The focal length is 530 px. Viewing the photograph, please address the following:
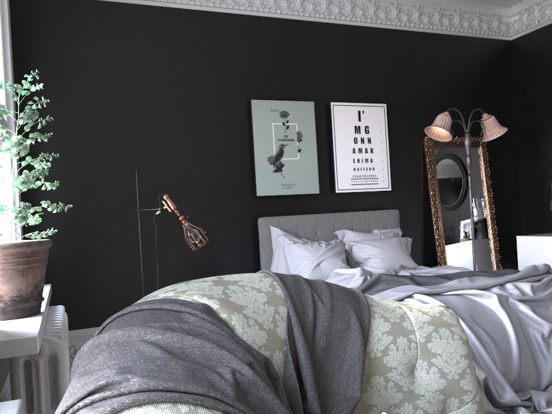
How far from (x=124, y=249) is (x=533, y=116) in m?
5.43

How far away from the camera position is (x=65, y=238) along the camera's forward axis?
16.7ft

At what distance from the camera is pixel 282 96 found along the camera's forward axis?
5978mm

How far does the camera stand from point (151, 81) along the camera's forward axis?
545 cm

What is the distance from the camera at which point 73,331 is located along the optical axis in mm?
5087

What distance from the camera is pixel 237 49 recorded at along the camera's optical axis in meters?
5.81

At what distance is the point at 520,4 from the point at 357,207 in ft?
11.7

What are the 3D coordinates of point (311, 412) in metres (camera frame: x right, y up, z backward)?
(0.09, -0.51, -1.29)

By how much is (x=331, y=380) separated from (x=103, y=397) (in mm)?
797

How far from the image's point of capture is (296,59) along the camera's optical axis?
606 cm

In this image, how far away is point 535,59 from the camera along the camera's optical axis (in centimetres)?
689

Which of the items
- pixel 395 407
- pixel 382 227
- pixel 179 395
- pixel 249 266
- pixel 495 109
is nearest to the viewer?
pixel 179 395

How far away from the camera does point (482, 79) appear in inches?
278

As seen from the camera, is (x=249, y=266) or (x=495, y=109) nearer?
(x=249, y=266)

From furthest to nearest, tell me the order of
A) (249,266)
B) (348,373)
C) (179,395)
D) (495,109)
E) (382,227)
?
(495,109), (382,227), (249,266), (348,373), (179,395)

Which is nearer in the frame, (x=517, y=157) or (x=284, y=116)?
(x=284, y=116)

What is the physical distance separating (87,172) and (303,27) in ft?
9.48

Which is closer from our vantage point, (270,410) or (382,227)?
(270,410)

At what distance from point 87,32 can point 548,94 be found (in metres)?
5.53

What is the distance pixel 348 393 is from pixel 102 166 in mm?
4359

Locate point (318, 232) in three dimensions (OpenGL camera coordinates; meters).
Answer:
(0.48, -0.28, -5.89)

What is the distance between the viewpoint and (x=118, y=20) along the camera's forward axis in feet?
17.6

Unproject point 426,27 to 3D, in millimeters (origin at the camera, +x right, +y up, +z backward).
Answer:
(1901, 2270, -6699)
